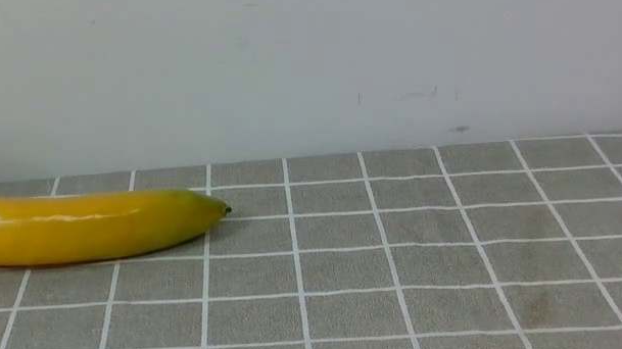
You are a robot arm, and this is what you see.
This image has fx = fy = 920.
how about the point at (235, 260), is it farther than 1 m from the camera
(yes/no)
no
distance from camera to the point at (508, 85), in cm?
60.0
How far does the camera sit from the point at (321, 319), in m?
0.439
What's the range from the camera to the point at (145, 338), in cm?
42.6
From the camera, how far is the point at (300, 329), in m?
0.432
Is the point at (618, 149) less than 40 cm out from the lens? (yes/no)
no
